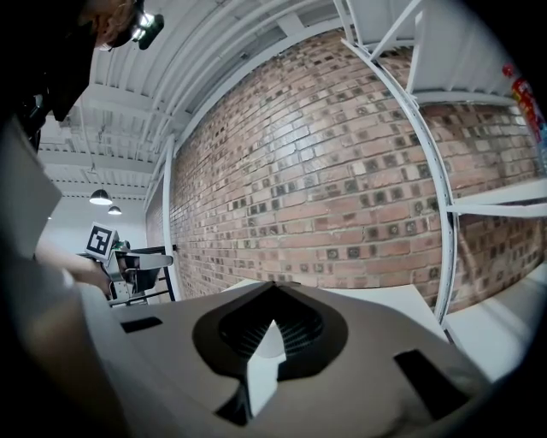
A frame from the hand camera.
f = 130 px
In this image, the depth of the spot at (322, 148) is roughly 49.4 cm.
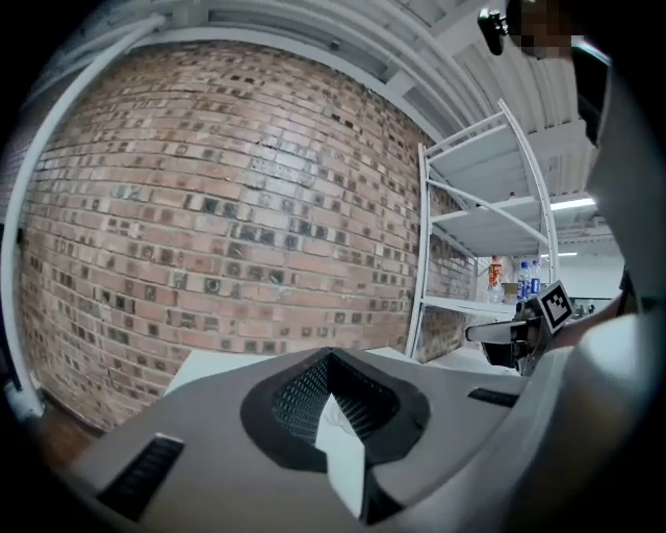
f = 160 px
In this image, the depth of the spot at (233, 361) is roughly 38.5 cm.
